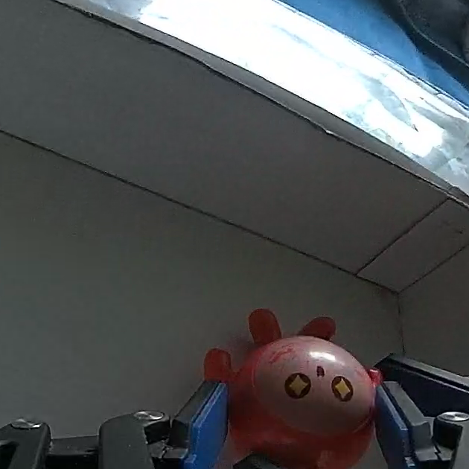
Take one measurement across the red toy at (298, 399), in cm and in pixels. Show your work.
Real size ≈ 4.2 cm
Edge pixels: (253, 348), (355, 463)
Apparent size = √((355 - 253)² + (463 - 348)²) = 154 px
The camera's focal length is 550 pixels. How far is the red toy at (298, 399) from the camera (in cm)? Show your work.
Depth = focal length · real size / apparent size = 550 · 4.2 / 154 = 15.0 cm
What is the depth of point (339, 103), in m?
0.357
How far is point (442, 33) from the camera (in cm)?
162.6
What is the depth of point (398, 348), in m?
0.259
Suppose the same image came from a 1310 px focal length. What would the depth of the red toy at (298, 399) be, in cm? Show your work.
Depth = focal length · real size / apparent size = 1310 · 4.2 / 154 = 35.7 cm
